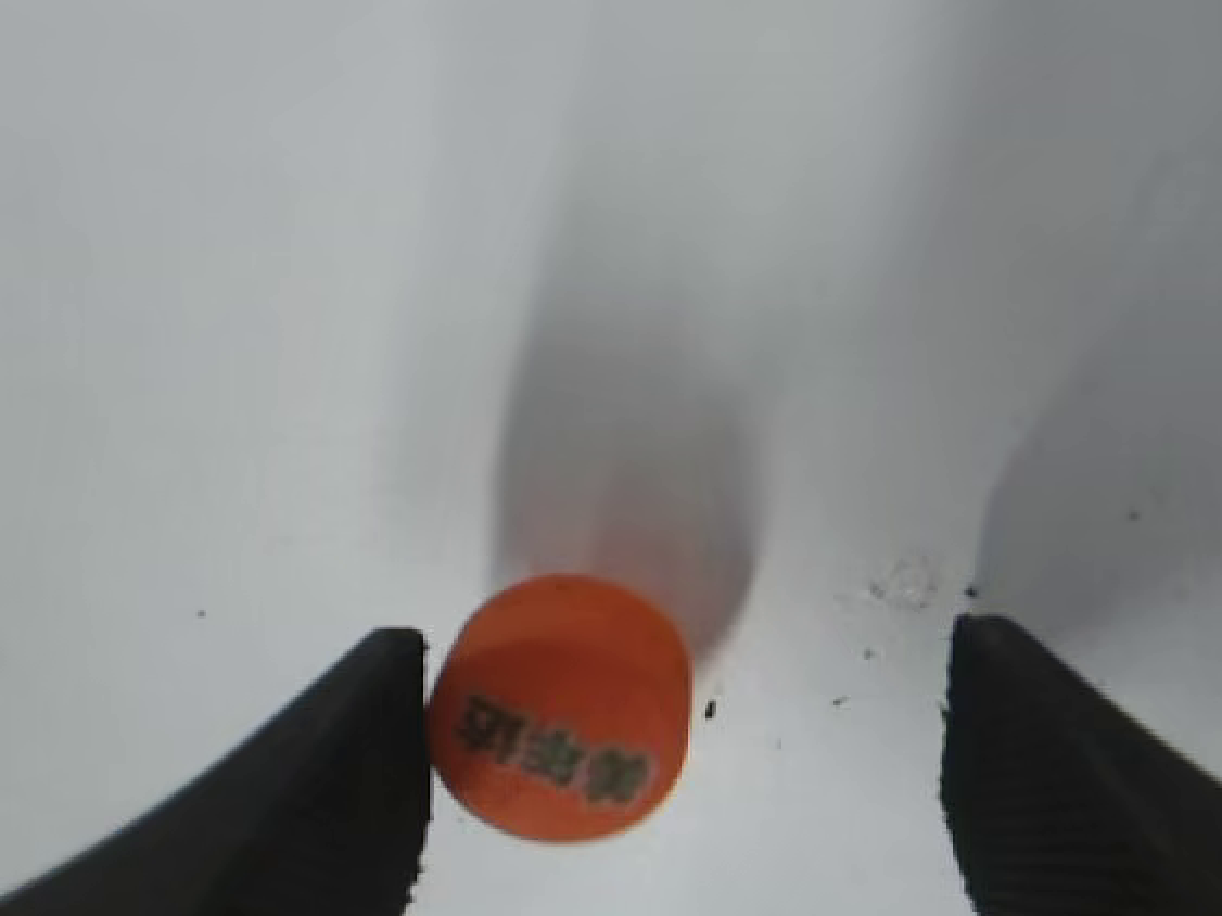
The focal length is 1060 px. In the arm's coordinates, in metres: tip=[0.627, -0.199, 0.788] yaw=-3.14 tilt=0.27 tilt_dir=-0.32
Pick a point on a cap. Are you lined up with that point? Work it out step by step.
Cap: pixel (561, 702)
Spot straight below the gripper: (688, 707)
Gap right in the picture ~ -0.008 m
Gap up in the picture ~ 0.011 m
Picture right, in the arm's axes = (cos(yaw), sin(yaw)) = (cos(-3.14), sin(-3.14)) = (-1.000, -0.002)
Picture up, in the arm's axes = (-sin(yaw), cos(yaw)) = (0.002, -1.000)
Move = gap right * picture right + gap up * picture up = -0.008 * (-1.000, -0.002) + 0.011 * (0.002, -1.000) = (0.008, -0.011) m
New position = tip + move = (0.627, -0.199) + (0.008, -0.011) = (0.635, -0.210) m
Length of the move = sqrt(0.008**2 + (-0.011)**2) = 0.014 m
Lined up (within 0.02 m)? 0.014 < 0.02, so yes
